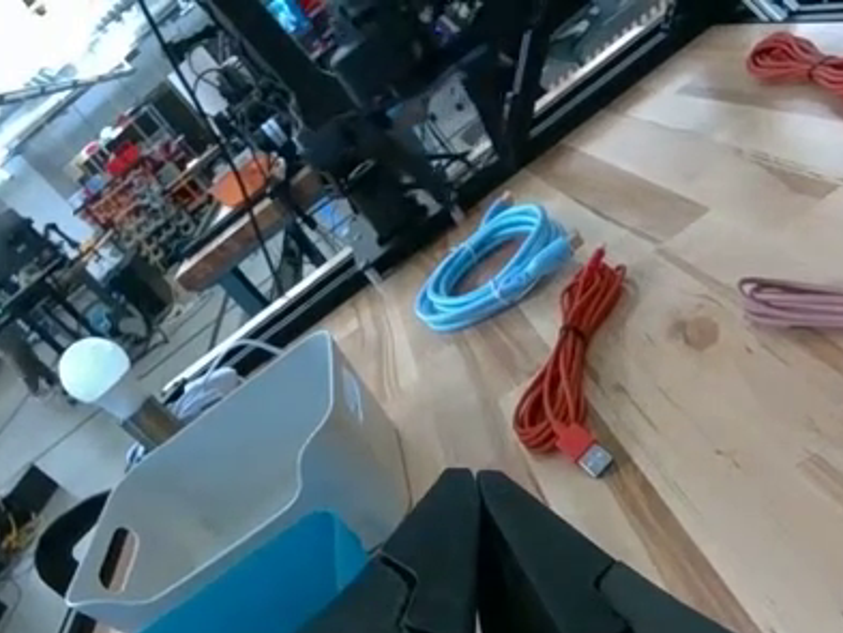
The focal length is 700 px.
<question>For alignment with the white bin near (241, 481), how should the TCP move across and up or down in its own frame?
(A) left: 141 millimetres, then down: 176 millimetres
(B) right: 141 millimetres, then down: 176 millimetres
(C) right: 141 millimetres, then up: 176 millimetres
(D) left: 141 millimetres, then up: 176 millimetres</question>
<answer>(A) left: 141 millimetres, then down: 176 millimetres</answer>
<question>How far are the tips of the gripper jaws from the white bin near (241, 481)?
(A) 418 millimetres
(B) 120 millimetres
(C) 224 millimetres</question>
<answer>(A) 418 millimetres</answer>
